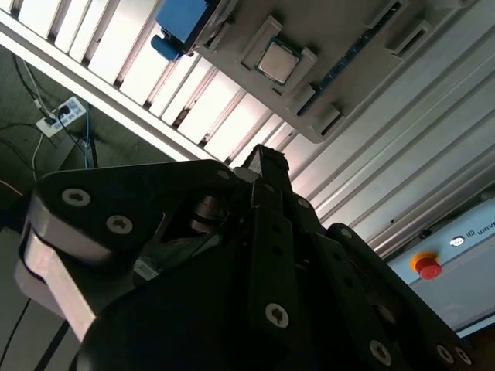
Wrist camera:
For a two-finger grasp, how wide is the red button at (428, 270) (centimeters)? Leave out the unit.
2.8
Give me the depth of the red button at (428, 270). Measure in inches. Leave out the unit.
15.8
